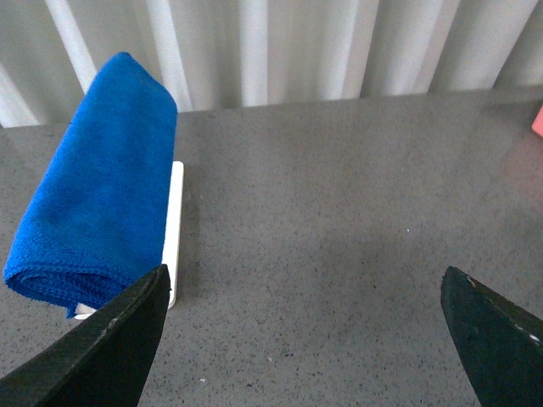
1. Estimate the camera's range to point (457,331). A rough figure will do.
9 centimeters or so.
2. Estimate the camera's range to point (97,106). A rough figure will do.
34 centimeters or so.
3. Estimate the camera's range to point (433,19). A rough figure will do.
60 centimeters or so.
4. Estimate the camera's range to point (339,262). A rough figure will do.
40 centimeters or so.
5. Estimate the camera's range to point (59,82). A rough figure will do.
61 centimeters or so.
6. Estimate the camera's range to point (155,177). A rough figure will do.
32 centimeters or so.
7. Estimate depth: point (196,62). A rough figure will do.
Maybe 60 centimeters.
